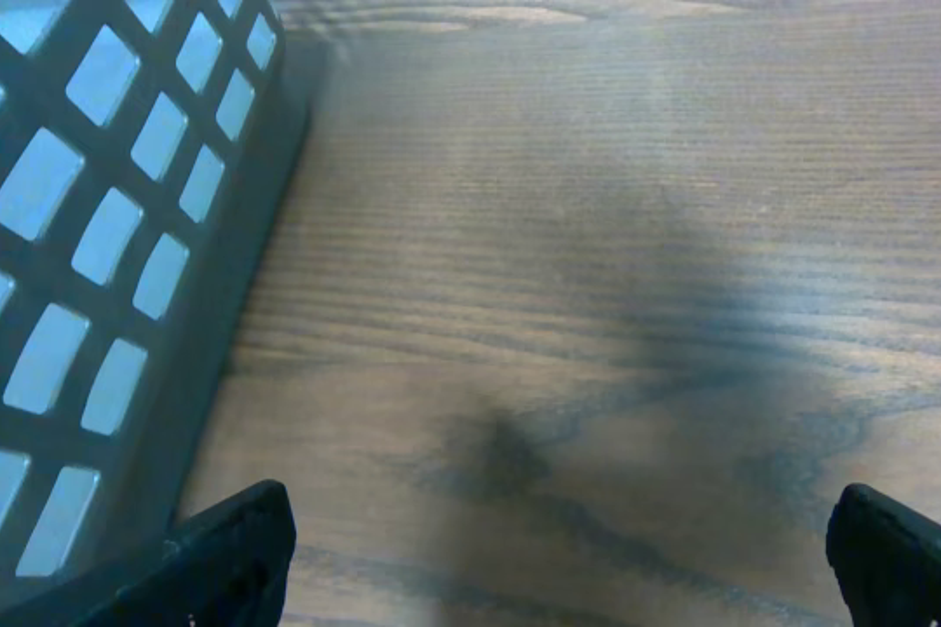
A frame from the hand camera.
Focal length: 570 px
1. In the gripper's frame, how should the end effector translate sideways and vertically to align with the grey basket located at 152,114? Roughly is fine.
0.12 metres to the left; 0.05 metres up
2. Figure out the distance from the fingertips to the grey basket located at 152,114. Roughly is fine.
0.16 metres
